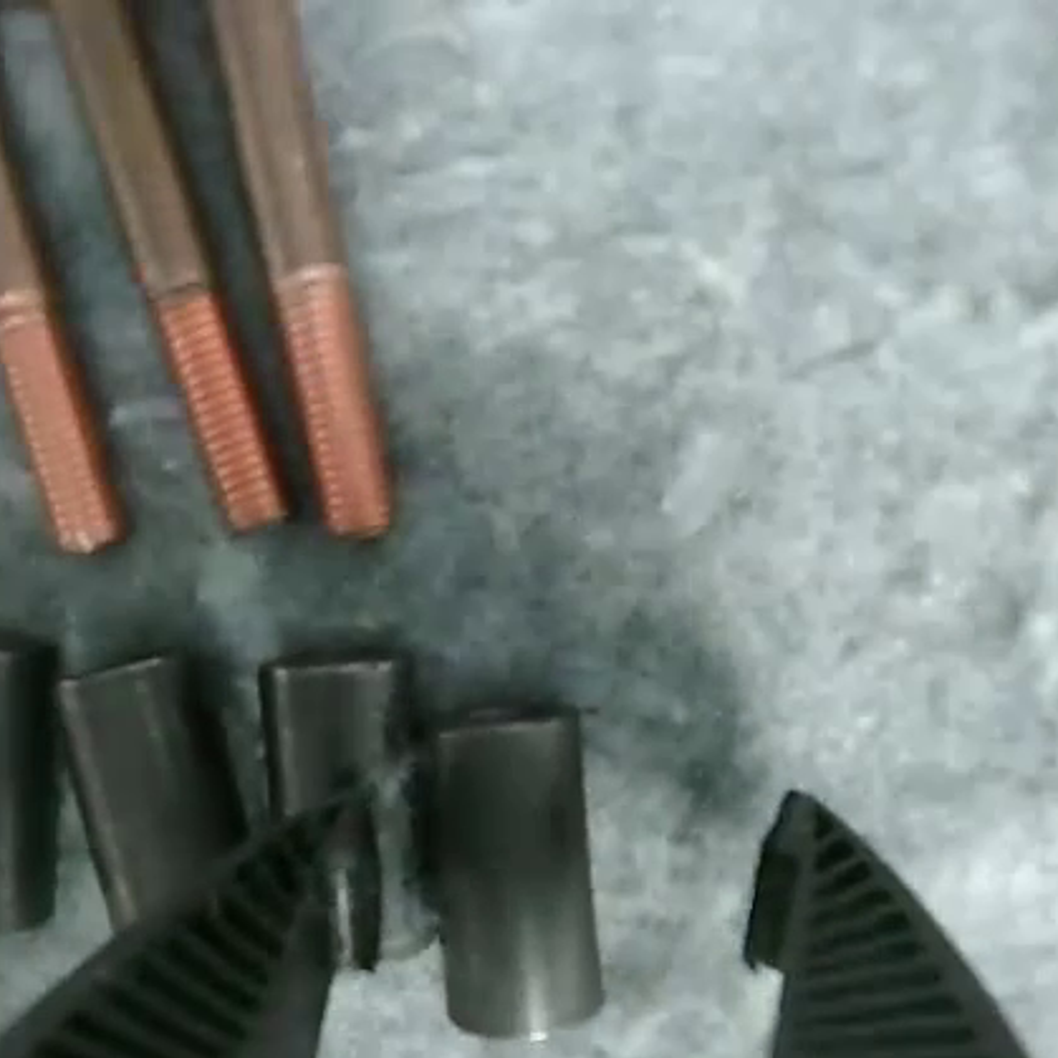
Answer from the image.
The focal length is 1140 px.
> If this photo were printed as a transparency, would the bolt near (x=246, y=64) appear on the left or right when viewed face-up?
left
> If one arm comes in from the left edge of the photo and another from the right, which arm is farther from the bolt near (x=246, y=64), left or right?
right
